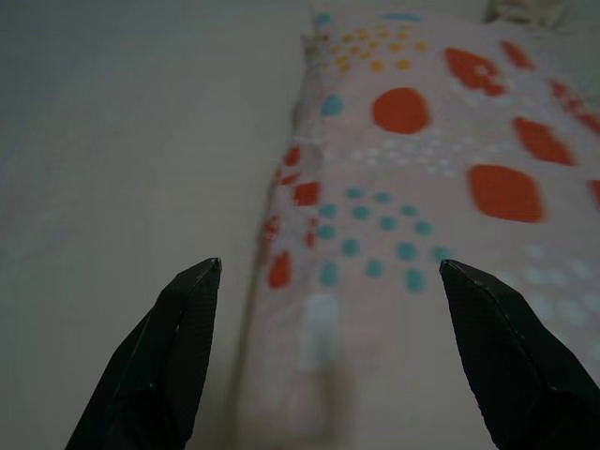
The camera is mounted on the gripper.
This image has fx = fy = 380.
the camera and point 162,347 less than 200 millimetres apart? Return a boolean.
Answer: true
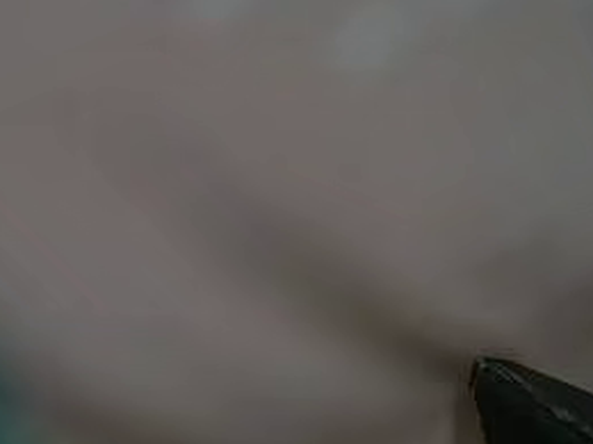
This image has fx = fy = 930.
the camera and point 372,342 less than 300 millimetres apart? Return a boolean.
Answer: true
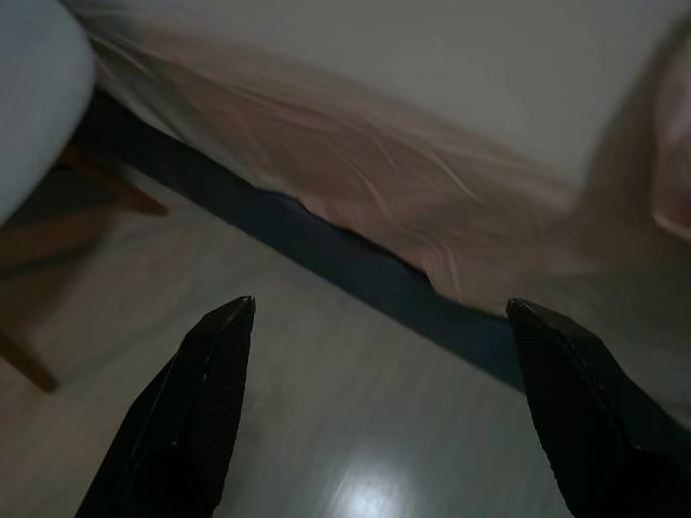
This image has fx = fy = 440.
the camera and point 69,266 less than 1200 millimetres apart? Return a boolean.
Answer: true
